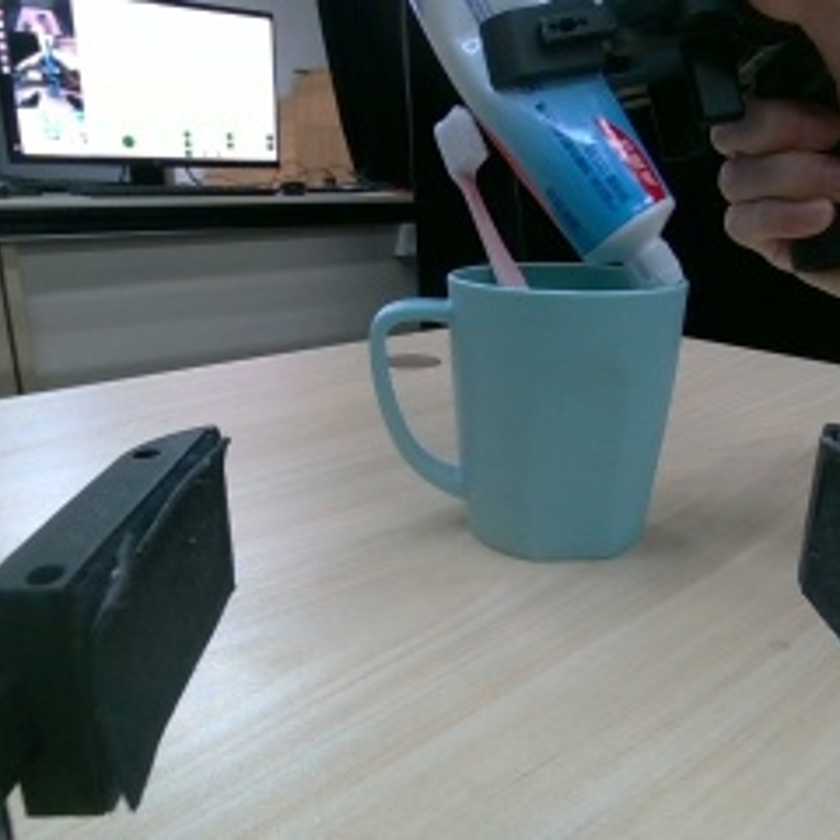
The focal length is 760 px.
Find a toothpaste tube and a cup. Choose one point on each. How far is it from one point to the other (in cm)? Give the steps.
Toothpaste tube: pixel (558, 127), depth: about 25.5 cm
Cup: pixel (568, 341), depth: about 24.7 cm
Difference across the image: about 7.3 cm
Depth difference = 25.5 - 24.7 = 0.8 cm
Straight-line distance = sqrt(difference across the image^2 + depth difference^2) = sqrt(7.3^2 + 0.8^2) = 7.3 cm
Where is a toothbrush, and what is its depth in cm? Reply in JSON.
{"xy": [460, 138], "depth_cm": 31.1}
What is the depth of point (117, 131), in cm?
165.8
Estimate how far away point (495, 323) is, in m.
0.253
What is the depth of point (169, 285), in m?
1.529
